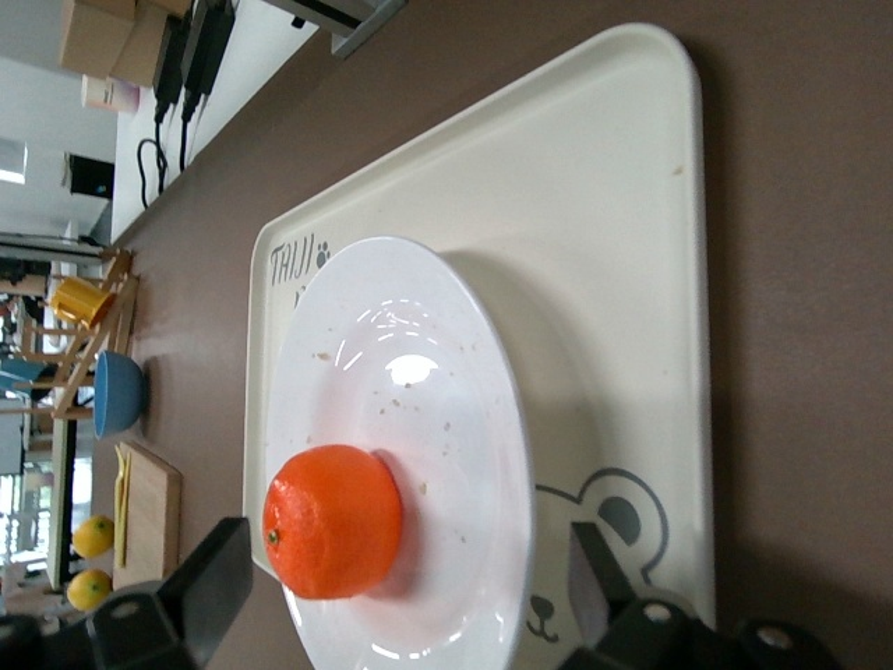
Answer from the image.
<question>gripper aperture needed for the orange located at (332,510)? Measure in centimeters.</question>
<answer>6.6 centimeters</answer>
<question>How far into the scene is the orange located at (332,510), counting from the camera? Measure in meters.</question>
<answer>0.246 meters</answer>
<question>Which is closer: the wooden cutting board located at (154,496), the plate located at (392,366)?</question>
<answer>the plate</answer>
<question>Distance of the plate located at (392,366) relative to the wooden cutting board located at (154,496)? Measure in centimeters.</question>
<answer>55.5 centimeters</answer>
